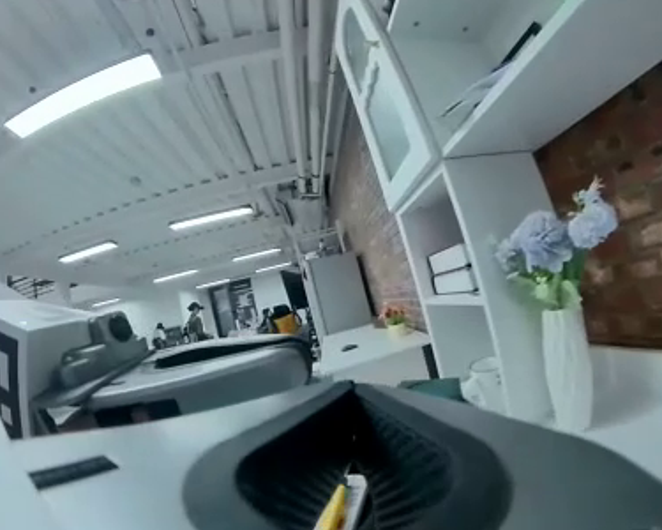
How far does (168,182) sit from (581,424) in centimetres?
387.8

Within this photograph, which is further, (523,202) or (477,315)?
(477,315)

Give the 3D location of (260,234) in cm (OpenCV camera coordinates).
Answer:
(-110.2, -47.6, 411.0)

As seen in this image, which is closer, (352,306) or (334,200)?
(352,306)

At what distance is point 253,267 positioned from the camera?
13.144 ft

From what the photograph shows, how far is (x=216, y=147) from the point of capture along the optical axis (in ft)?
8.733

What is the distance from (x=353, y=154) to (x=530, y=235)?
2.018 metres

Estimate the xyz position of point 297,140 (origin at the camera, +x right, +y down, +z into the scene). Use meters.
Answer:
(-0.318, -1.129, 2.298)

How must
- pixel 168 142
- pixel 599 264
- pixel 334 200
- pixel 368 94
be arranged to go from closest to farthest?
pixel 599 264, pixel 368 94, pixel 168 142, pixel 334 200

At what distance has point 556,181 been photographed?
46.3 centimetres

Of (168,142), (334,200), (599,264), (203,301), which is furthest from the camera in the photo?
(203,301)

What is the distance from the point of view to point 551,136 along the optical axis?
0.380 meters

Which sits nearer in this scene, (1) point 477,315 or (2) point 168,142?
(1) point 477,315

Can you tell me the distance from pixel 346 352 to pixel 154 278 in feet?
12.217

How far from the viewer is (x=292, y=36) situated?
1219 millimetres

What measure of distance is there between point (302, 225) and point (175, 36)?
288.9 centimetres

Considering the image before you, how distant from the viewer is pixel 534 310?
37.9cm

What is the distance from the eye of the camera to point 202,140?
2.487m

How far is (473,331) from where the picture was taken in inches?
25.41

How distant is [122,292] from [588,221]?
5.161m

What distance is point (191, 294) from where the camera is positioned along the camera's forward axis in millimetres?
3945

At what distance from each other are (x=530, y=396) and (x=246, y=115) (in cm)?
281.6

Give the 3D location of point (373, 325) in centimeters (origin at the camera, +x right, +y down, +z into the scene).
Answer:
(35.8, 52.6, 224.8)
